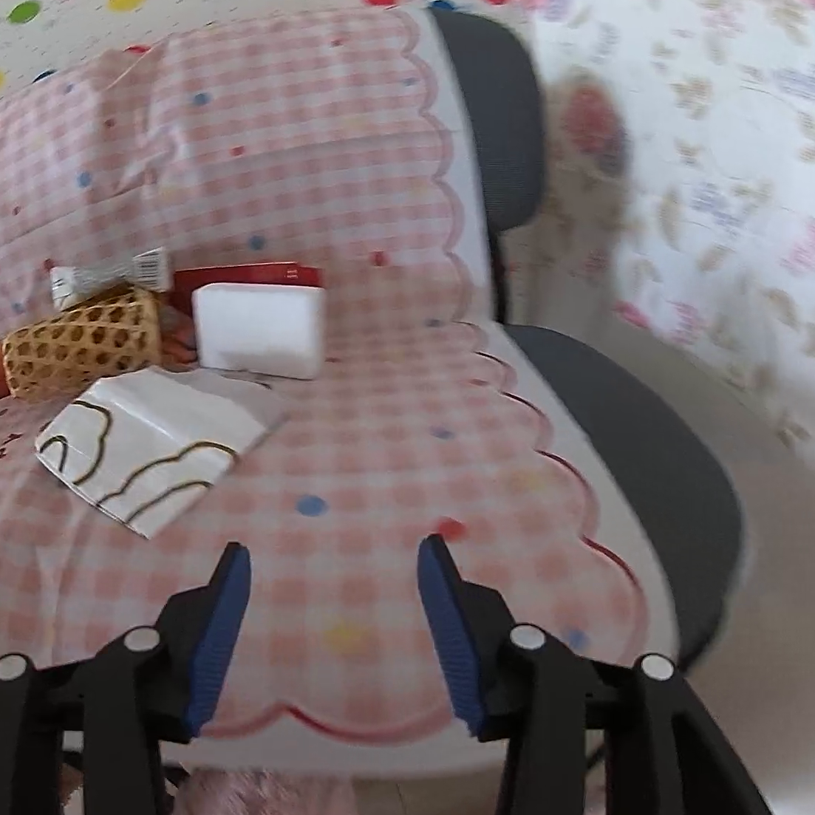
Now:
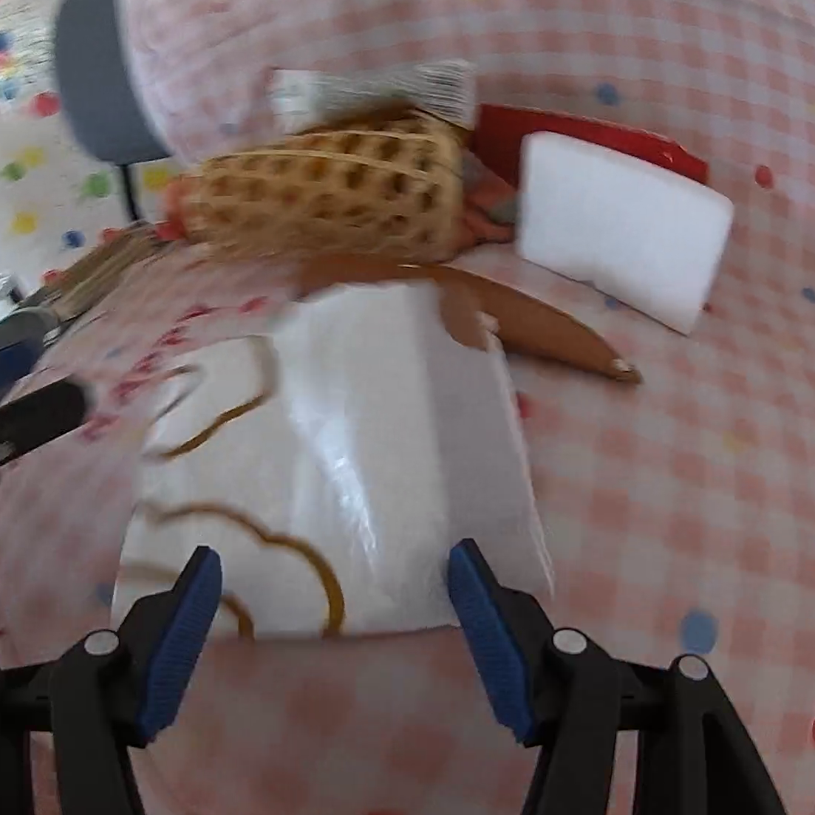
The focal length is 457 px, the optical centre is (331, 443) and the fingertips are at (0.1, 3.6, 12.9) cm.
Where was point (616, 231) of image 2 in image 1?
[251, 333]
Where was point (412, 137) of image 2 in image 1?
[129, 305]
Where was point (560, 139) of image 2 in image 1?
[216, 286]
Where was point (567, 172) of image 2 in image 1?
[221, 306]
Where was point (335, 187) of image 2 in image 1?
[88, 343]
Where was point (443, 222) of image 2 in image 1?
[152, 354]
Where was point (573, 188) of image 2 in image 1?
[226, 315]
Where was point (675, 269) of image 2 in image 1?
[290, 343]
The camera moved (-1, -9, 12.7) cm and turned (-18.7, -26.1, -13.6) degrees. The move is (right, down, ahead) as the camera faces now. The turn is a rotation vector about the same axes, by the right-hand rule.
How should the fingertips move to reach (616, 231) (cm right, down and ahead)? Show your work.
Same point in image 1: (251, 333)
Lens distortion: too large to triangulate
Depth ≈ 16.0 cm
Right of the camera ≈ 12.9 cm
Down from the camera ≈ -9.5 cm
Offset = (right, down, depth) - fingertips = (12.9, -9.5, 16.0) - (0.1, 3.6, 12.9) = (12.8, -13.1, 3.1) cm
Between the fingers? no
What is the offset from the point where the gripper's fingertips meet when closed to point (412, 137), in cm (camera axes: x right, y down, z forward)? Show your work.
Same point in image 1: (129, 305)
Lens distortion: too large to triangulate
Depth ≈ 18.4 cm
Right of the camera ≈ 4.0 cm
Down from the camera ≈ -14.9 cm
Offset = (right, down, depth) - fingertips = (4.0, -14.9, 18.4) - (0.1, 3.6, 12.9) = (3.9, -18.5, 5.5) cm
Between the fingers? no
